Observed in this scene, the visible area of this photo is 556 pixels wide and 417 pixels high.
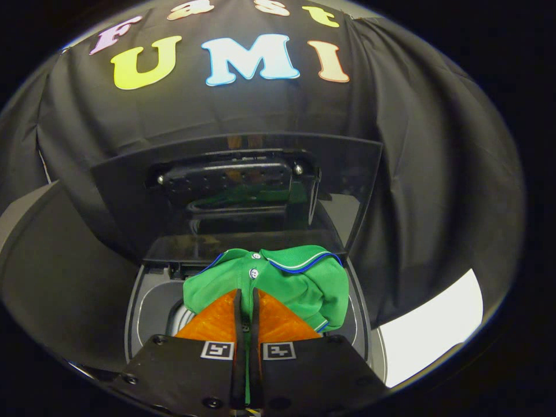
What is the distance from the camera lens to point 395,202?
71.6 centimetres

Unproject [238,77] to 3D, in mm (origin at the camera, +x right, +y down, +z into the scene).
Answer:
(-126, -593, 557)

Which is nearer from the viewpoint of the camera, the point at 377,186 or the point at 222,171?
the point at 222,171

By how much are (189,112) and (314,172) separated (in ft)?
2.140

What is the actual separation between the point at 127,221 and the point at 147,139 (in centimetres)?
58.2

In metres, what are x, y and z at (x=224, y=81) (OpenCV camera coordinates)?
(-0.183, -0.572, 0.558)

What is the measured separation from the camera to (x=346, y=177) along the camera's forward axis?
232mm

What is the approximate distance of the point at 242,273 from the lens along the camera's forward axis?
0.488ft

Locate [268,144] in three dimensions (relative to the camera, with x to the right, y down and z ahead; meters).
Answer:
(-0.008, -0.078, 0.191)

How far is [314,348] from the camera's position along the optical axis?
61 millimetres

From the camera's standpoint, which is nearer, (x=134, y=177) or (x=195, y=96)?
(x=134, y=177)

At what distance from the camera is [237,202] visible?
23.8cm

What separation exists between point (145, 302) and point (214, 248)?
0.185 m

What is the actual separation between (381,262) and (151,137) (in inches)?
49.58

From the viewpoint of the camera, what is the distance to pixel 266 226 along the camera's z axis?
274 millimetres

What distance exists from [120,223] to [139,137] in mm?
592

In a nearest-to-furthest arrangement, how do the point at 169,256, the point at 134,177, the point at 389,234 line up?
the point at 134,177 < the point at 169,256 < the point at 389,234

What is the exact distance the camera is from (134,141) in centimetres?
56.5

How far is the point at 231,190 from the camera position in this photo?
22.2 centimetres

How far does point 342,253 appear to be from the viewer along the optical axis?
0.326 metres

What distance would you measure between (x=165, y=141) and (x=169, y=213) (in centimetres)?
58.0

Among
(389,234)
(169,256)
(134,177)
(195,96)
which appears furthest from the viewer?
(389,234)
